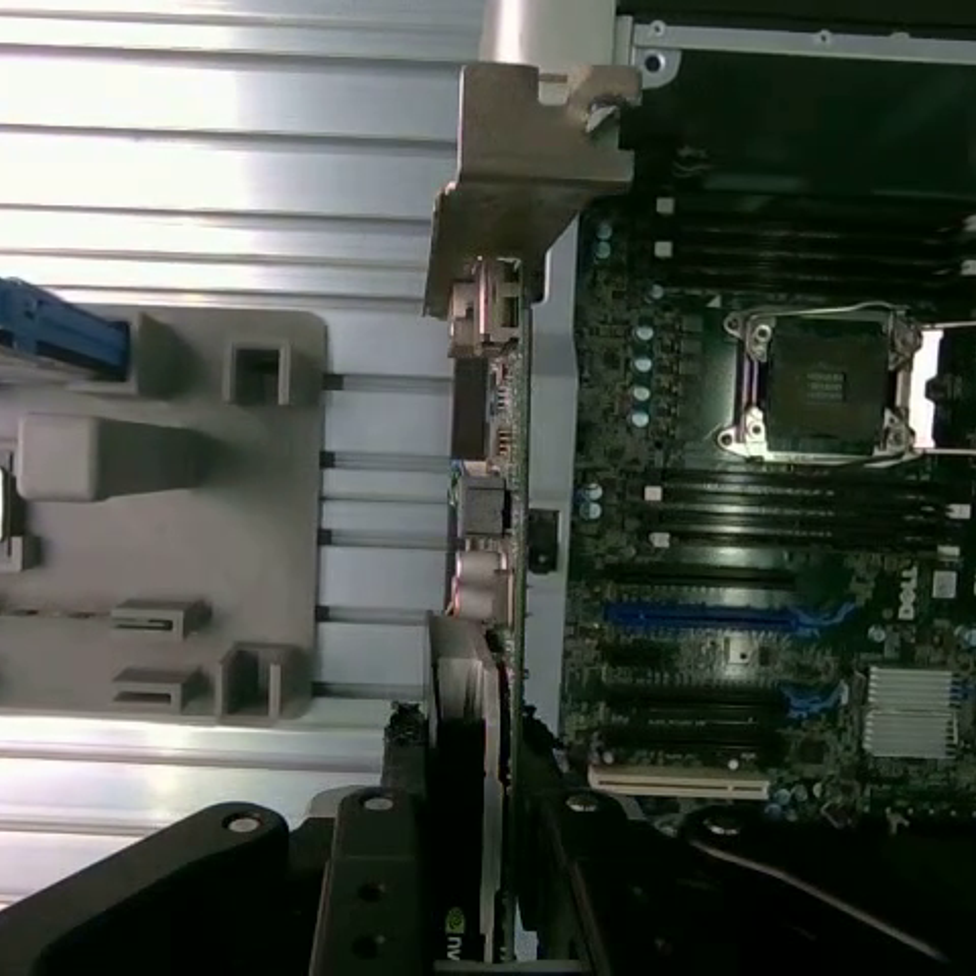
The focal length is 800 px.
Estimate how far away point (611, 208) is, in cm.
38.3
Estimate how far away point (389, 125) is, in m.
0.402
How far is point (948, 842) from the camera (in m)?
0.388
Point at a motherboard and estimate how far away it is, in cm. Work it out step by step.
Position in the image: (826, 588)
Edge pixels: (819, 819), (841, 200)
Apparent size = sqrt((841 - 819)^2 + (819 - 200)^2) = 619 px
Actual size ≈ 30.6 cm
Depth = focal length * actual size / apparent size = 800 * 30.6 / 619 = 39.5 cm
